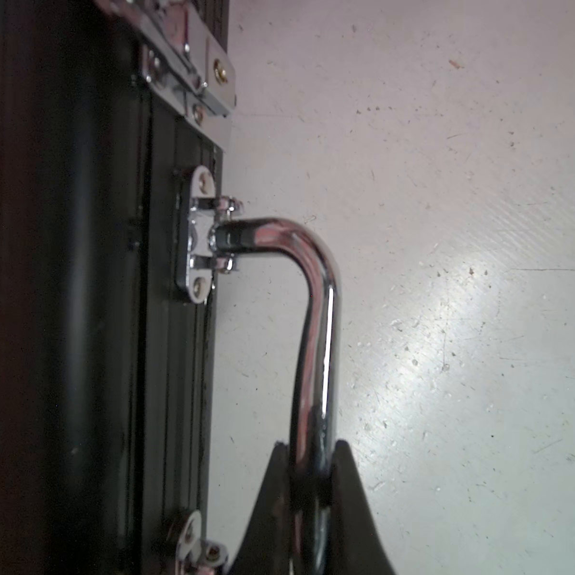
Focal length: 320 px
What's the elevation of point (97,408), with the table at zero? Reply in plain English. Relative to the table, the height of point (97,408) is 104 millimetres.
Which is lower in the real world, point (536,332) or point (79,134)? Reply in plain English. Of point (536,332) and point (79,134), point (536,332) is lower.
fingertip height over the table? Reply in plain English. To bring its tips level with the table, the hand must descend 86 millimetres.
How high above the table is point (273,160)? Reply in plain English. Point (273,160) is 0 millimetres above the table.
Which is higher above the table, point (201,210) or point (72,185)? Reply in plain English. Of point (201,210) and point (72,185), point (72,185) is higher.
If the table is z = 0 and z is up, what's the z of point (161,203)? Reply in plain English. Point (161,203) is 93 millimetres above the table.
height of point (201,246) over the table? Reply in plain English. Point (201,246) is 87 millimetres above the table.
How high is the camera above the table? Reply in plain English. The camera is 179 millimetres above the table.
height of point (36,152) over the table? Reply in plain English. Measured up from the table, point (36,152) is at 112 millimetres.
